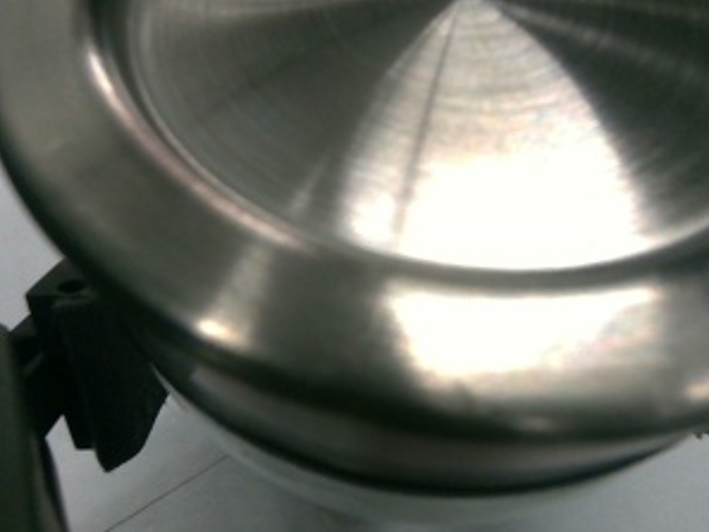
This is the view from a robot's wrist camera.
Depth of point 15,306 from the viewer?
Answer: About 143 mm
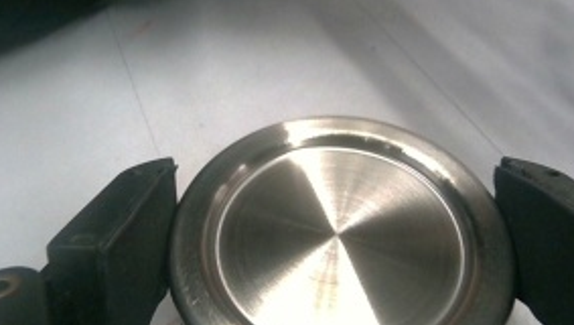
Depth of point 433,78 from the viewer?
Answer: About 149 mm
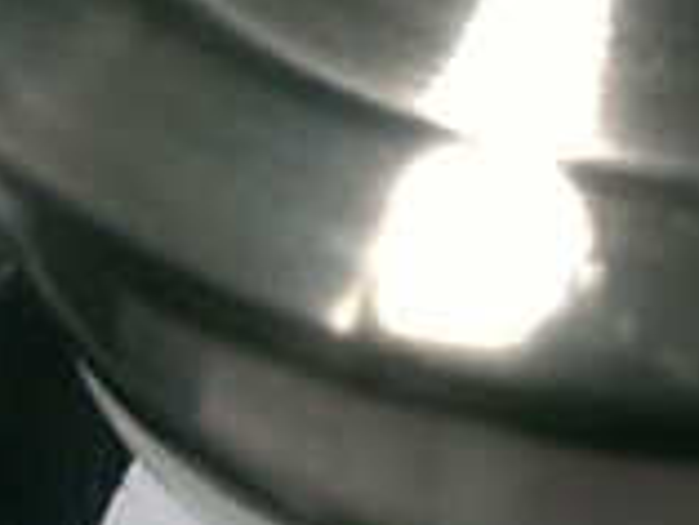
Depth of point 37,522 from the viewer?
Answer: About 86 mm
